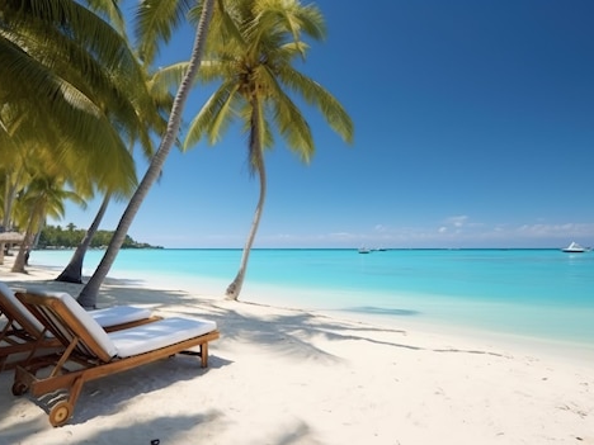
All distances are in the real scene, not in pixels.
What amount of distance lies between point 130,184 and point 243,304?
16.4ft

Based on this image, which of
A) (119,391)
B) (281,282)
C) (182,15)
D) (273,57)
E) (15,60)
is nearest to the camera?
(119,391)

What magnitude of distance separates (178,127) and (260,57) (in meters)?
4.50

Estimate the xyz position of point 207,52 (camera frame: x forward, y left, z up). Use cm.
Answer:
(929, 226, 428)

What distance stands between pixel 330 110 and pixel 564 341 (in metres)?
7.26

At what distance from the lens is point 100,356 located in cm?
292

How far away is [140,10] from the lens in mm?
6672

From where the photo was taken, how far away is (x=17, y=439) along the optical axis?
7.52 feet

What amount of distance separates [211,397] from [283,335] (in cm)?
273

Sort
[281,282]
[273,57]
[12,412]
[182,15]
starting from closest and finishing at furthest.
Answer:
[12,412], [182,15], [273,57], [281,282]

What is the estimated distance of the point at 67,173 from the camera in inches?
252

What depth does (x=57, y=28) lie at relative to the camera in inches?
214

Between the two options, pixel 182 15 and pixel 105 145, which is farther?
pixel 182 15

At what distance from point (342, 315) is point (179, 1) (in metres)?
8.15

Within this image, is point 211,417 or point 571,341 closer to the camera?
point 211,417

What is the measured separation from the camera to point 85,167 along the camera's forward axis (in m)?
5.28

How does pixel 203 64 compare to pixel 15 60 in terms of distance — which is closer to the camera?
pixel 15 60

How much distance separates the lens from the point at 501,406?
11.2 feet

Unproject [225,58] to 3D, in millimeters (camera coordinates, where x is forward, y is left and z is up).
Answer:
(10119, 1977, 4477)

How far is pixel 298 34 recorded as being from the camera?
9.13 meters

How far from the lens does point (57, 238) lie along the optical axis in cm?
6066

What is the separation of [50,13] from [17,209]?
29.0m

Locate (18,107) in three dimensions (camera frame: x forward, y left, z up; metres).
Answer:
(5.70, 4.40, 1.82)
